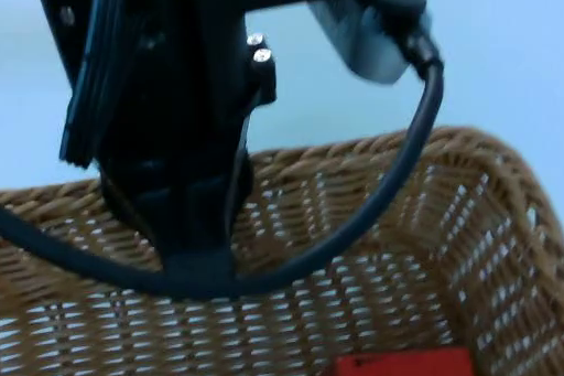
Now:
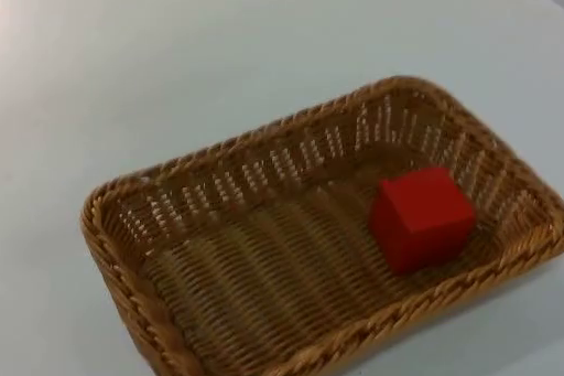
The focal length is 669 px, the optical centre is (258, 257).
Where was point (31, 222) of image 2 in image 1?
hidden
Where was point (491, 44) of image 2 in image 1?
out of view
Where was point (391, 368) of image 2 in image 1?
out of view
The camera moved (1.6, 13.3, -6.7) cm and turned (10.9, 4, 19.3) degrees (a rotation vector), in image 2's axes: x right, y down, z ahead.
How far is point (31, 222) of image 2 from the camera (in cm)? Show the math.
Same point in image 1: hidden, so can't triangulate
Depth ≈ 52.2 cm
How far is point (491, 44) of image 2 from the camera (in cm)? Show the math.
Same point in image 1: out of view, so can't triangulate
Depth ≈ 66.4 cm
